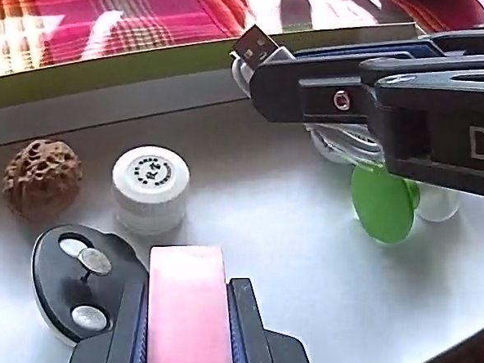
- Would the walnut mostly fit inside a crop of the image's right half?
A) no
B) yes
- A) no
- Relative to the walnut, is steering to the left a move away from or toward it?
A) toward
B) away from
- A) toward
